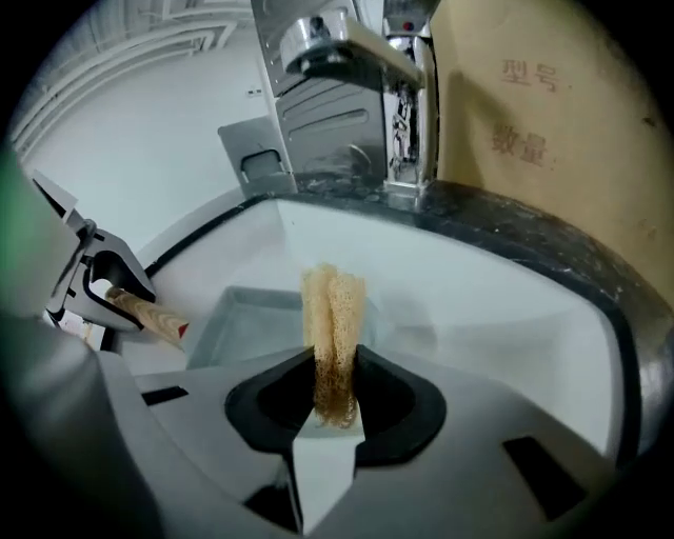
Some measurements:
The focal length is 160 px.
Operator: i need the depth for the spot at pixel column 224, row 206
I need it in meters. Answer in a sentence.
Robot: In this image, the depth of the spot at pixel column 224, row 206 is roughly 0.249 metres.
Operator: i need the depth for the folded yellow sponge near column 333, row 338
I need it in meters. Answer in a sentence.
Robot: In this image, the depth of the folded yellow sponge near column 333, row 338 is roughly 0.092 metres.
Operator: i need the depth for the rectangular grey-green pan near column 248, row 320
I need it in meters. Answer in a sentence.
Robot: In this image, the depth of the rectangular grey-green pan near column 248, row 320 is roughly 0.196 metres.
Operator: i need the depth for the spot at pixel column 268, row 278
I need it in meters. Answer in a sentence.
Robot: In this image, the depth of the spot at pixel column 268, row 278 is roughly 0.246 metres.
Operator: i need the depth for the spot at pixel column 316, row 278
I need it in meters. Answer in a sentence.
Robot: In this image, the depth of the spot at pixel column 316, row 278 is roughly 0.105 metres.
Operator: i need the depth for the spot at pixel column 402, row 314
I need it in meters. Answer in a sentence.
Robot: In this image, the depth of the spot at pixel column 402, row 314 is roughly 0.179 metres.
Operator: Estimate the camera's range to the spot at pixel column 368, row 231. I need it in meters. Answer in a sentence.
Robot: From the lens, the spot at pixel column 368, row 231 is about 0.159 metres away.
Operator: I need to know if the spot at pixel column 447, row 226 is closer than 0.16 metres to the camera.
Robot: yep
